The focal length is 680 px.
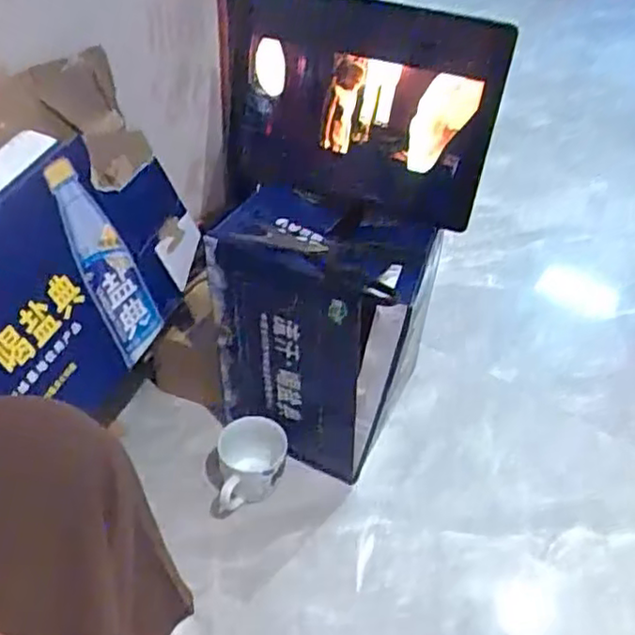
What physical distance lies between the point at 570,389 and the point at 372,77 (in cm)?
60.1

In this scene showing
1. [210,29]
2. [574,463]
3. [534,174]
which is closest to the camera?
[210,29]

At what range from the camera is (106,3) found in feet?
2.607

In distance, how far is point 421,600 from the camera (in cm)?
77.7

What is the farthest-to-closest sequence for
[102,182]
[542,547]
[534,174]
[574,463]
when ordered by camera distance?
[534,174]
[574,463]
[542,547]
[102,182]

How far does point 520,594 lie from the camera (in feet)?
2.611

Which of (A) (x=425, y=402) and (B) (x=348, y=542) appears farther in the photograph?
(A) (x=425, y=402)

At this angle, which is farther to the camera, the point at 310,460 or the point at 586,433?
the point at 586,433

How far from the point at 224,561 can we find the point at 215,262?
354mm

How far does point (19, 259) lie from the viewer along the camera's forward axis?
663 mm

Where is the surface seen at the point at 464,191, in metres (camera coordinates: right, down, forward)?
(0.169, -0.145, 0.781)

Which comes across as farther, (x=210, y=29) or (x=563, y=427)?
(x=563, y=427)

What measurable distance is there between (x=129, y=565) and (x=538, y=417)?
2.462ft

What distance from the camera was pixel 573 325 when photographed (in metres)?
1.253

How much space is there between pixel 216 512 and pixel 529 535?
395mm

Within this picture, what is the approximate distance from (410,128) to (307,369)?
0.298 m

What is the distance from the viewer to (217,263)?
779 millimetres

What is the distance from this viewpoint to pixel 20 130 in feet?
2.266

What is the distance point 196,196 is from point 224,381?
278mm

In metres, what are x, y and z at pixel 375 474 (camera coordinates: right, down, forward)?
(0.077, 0.211, 0.911)

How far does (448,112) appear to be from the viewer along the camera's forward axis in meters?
0.730

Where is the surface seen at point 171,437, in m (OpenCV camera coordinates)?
(-0.203, 0.166, 0.944)

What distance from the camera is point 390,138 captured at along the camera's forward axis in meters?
0.792
